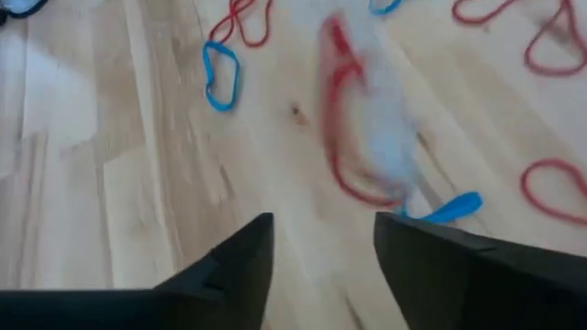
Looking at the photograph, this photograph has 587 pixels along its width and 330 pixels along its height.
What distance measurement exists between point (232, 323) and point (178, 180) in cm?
20.5

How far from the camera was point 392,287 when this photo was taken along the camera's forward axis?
0.091 m

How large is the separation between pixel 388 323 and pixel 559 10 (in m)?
0.246

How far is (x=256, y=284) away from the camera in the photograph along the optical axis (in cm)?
7.5

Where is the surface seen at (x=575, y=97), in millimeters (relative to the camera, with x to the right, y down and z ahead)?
(177, -42, 197)

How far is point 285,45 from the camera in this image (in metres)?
0.275

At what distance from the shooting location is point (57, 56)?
35.3 centimetres

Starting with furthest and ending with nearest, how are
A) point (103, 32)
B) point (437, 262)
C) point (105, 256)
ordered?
point (103, 32)
point (105, 256)
point (437, 262)

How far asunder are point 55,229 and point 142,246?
8.9 centimetres

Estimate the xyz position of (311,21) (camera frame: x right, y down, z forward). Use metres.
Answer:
(0.016, -0.126, 0.278)

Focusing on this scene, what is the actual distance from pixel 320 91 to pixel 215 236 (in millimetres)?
134

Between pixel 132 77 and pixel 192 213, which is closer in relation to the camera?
pixel 192 213

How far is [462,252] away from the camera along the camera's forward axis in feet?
0.218

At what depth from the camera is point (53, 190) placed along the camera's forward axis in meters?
0.275

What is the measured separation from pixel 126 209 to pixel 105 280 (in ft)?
0.176

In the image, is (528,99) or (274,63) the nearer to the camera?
(528,99)

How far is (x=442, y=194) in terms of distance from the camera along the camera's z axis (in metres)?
0.194

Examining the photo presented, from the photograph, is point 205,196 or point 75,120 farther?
point 75,120

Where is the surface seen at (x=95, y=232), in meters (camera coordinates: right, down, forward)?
(-0.156, 0.053, 0.245)

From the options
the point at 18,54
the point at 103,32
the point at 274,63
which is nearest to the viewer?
the point at 274,63

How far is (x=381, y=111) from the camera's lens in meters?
0.227

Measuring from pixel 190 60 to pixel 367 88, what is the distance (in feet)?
0.552

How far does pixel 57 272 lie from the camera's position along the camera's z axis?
239 mm
